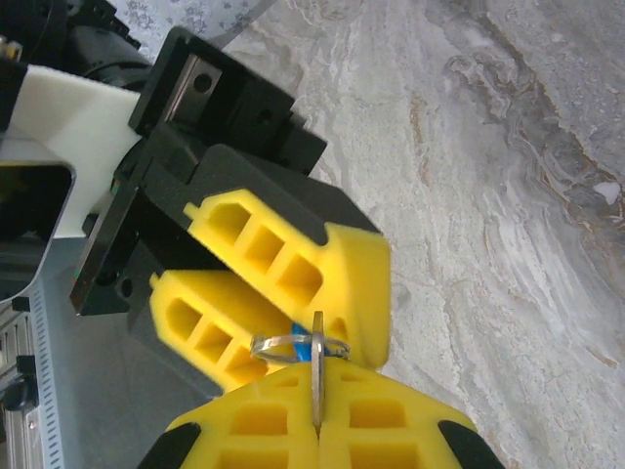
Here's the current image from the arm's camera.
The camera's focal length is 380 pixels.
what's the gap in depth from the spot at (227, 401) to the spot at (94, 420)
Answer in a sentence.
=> From the camera, the spot at (94, 420) is more distant than the spot at (227, 401) by 476 mm.
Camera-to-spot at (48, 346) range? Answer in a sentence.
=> The depth of the spot at (48, 346) is 629 mm.
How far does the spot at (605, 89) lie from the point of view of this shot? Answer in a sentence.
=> From the lens, the spot at (605, 89) is about 370 mm away.
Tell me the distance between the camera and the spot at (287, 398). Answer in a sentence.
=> The distance from the camera to the spot at (287, 398) is 72 mm.
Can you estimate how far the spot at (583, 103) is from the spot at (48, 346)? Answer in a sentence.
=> The estimated distance from the spot at (583, 103) to the spot at (48, 346) is 819 mm.
